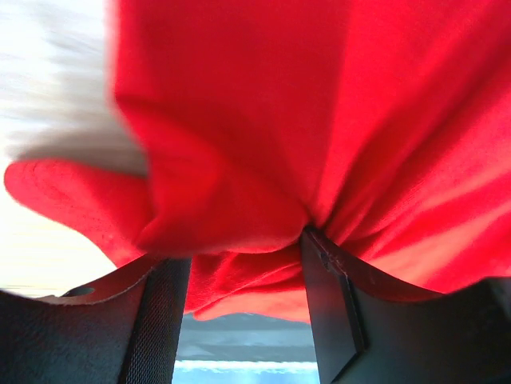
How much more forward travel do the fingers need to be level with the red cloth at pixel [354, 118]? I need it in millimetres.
Looks like 7 mm.

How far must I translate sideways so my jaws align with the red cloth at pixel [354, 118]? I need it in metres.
0.037 m right, roughly.

